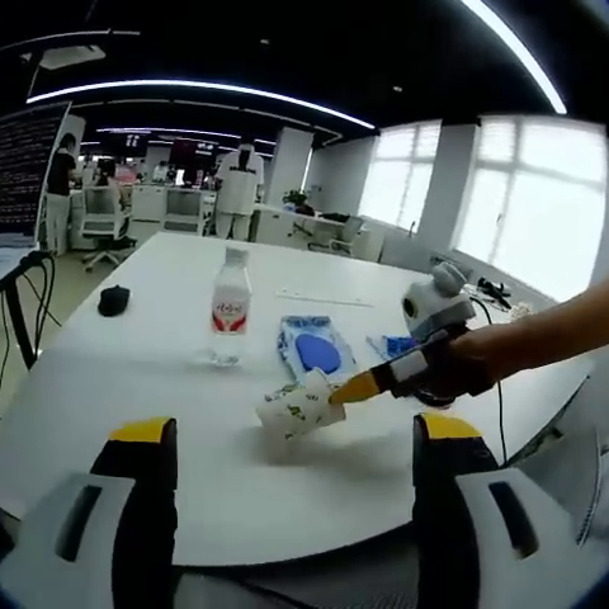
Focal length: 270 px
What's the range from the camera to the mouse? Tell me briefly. About 42.4 centimetres.
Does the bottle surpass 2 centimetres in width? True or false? true
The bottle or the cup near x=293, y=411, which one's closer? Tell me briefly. The cup.
